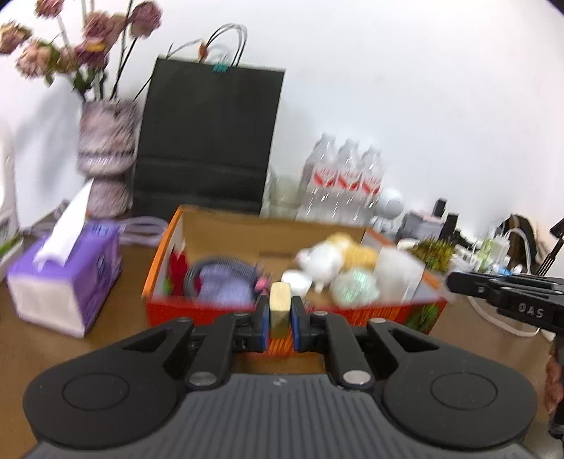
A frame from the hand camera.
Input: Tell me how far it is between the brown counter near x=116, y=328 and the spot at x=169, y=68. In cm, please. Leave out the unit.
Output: 43.2
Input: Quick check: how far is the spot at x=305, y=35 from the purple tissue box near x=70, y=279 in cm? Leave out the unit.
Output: 63.8
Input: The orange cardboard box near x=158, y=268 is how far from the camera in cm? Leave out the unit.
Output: 22.7
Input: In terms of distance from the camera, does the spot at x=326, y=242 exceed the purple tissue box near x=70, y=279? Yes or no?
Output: Yes.
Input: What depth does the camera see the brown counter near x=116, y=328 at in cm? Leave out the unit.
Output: 22.2
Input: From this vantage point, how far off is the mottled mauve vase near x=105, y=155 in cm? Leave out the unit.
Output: 40.1
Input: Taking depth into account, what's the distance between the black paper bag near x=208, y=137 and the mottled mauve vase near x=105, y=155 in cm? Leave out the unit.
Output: 20.5
